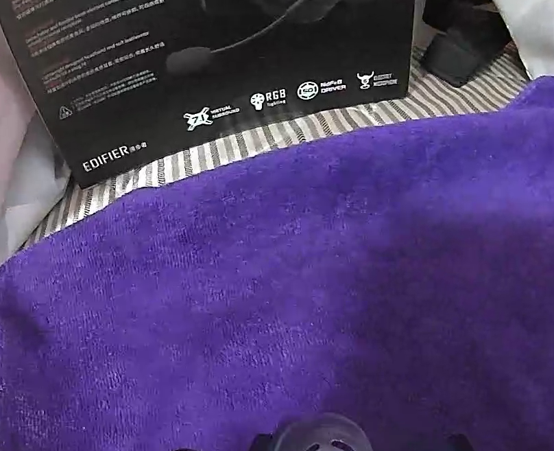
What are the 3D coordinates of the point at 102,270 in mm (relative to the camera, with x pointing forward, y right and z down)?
(156, -69, 14)

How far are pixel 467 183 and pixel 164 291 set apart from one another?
0.13 m

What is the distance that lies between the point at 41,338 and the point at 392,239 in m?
0.14

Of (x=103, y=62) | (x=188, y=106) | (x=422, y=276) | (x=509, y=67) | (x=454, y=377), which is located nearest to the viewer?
(x=454, y=377)

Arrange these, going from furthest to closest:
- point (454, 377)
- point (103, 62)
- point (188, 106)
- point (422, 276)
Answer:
point (188, 106)
point (103, 62)
point (422, 276)
point (454, 377)

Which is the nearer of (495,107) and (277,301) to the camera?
(277,301)

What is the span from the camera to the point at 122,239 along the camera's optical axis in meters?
0.16

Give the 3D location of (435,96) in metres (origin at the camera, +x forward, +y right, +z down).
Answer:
(0.255, 0.097, -0.089)

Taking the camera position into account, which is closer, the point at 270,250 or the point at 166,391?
the point at 166,391

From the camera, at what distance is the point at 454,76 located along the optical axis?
0.866ft

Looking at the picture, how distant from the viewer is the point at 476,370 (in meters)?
0.12

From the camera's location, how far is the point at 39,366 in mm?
135

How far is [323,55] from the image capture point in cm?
22.3

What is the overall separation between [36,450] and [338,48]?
232 millimetres

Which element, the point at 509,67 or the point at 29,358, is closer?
the point at 29,358

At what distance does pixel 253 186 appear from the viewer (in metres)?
0.16

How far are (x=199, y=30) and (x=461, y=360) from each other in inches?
7.55

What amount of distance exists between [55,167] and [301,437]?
21.1 centimetres

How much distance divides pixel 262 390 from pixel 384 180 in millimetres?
94

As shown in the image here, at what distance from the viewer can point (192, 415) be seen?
0.13 metres

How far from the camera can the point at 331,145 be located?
0.16 meters

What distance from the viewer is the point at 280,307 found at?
0.15m

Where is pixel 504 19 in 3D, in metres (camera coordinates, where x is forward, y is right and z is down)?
(0.242, 0.145, -0.157)
